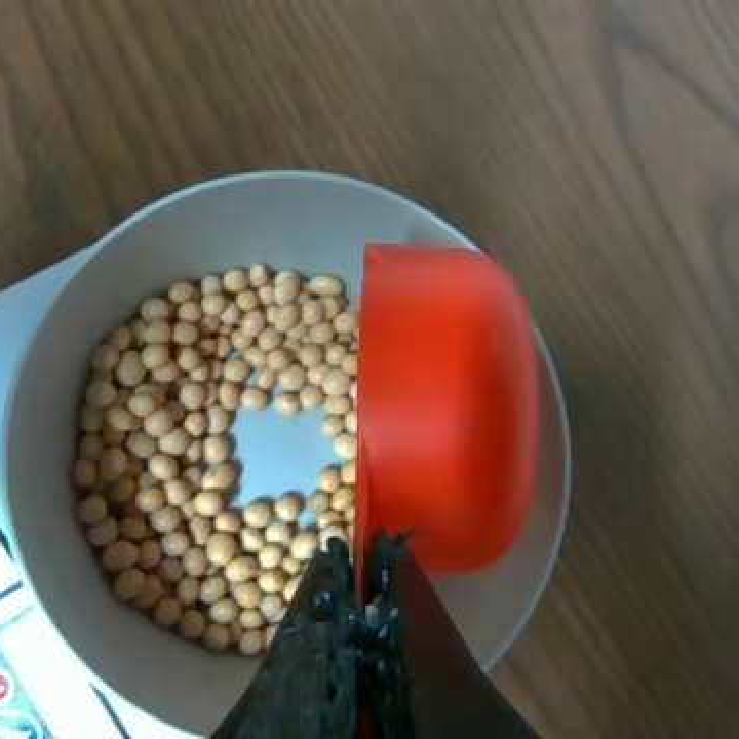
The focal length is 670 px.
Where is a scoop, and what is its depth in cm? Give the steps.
Pixel: (446, 352)
Opposite edges: (442, 574), (453, 249)
Size in pixels = sqrt((453 - 442)^2 + (574 - 249)^2) = 325 px
Physical size: about 5.5 cm
Distance = focal length * physical size / size in pixels = 670 * 5.5 / 325 = 11.3 cm
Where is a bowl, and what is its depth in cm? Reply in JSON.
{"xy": [296, 222], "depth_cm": 16.3}
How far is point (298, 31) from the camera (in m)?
0.25
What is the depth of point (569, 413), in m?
0.25
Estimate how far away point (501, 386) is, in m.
0.10
